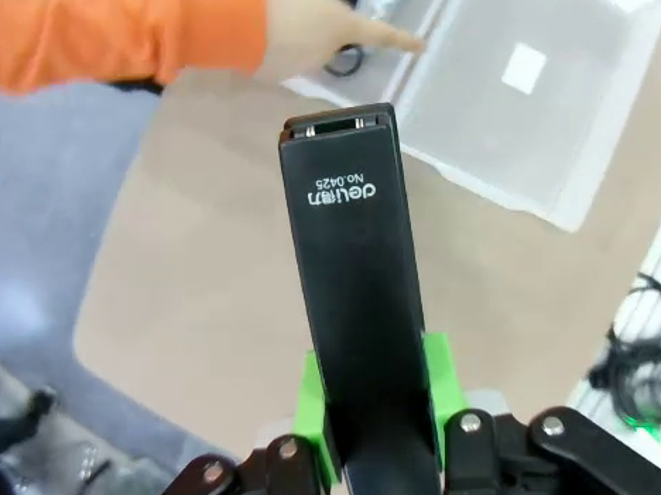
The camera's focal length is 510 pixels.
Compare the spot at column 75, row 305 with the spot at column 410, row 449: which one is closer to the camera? The closer one is the spot at column 410, row 449.
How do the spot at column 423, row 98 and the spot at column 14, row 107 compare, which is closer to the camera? The spot at column 423, row 98 is in front.
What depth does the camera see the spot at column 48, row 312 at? Roughly 163 cm from the viewpoint.
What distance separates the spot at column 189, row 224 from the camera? It's about 59 cm away.
